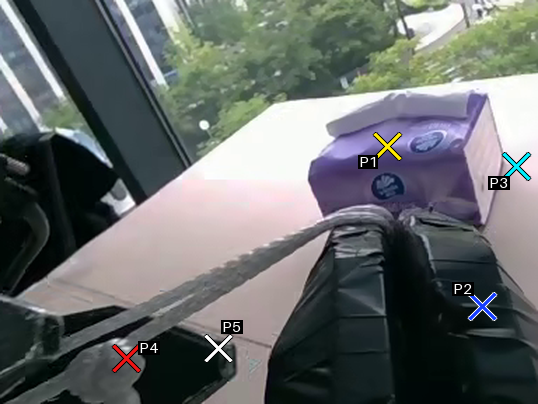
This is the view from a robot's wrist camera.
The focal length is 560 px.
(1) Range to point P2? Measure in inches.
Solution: 2.5 inches.
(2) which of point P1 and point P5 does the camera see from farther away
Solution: Point P1 lies farther out.
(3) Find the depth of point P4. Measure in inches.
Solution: Maybe 3.2 inches.
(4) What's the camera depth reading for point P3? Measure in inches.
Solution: Looks like 15.6 inches.
